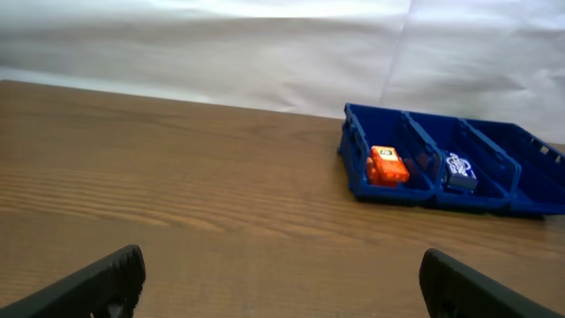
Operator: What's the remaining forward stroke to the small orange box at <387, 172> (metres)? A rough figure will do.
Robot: 0.27 metres
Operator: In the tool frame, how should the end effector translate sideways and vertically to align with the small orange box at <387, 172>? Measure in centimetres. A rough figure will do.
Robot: right by 13 centimetres, down by 11 centimetres
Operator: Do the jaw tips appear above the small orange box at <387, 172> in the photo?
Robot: no
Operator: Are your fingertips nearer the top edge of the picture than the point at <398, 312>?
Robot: yes
